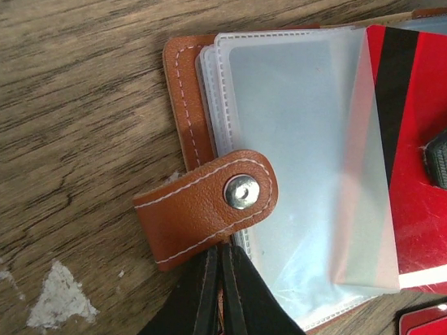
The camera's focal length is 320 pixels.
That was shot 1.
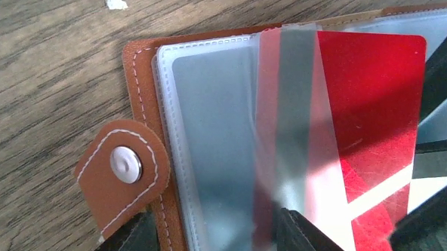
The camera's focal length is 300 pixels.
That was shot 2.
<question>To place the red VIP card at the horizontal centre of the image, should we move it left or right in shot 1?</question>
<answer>left</answer>
